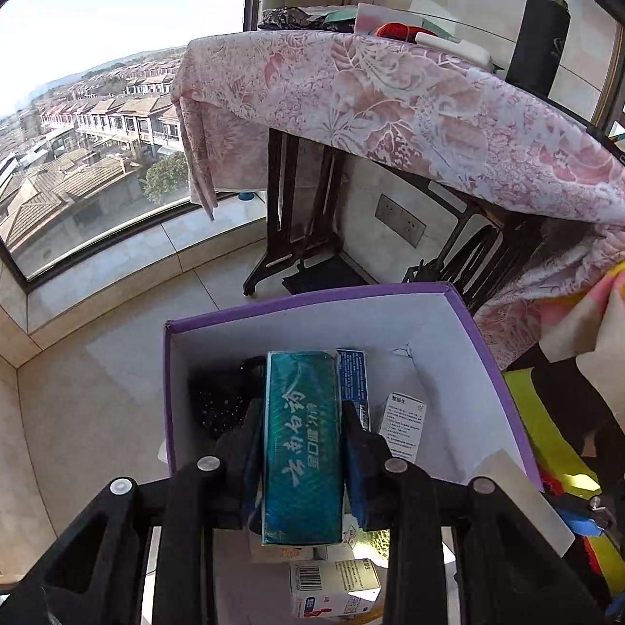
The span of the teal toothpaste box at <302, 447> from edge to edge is 25mm.
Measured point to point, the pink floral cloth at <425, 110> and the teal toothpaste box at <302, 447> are 251mm apart.
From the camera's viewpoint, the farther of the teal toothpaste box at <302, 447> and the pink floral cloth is the pink floral cloth.
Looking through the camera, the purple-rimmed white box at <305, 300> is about 214mm away.
